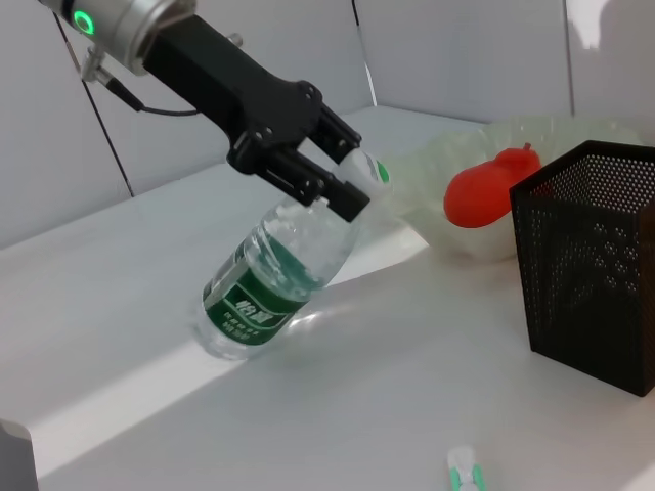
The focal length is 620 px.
Operator: The point at (436, 318) is how far from the camera, in cm? Don't use digits.
Robot: forty-three centimetres
Operator: What's the camera's distance to the point at (476, 456), in cm? Don't use digits.
Robot: thirty-two centimetres
Operator: In this image, is the point at (210, 475) over 20 centimetres away from the camera? Return a boolean.
Robot: true
Operator: How far is the point at (380, 471) from where the picture was taken, in cm? Don't use digits.
Robot: thirty-two centimetres
Operator: Relative to the camera, is the point at (307, 70) nearer than the point at (463, 149)? Return a boolean.
Robot: false
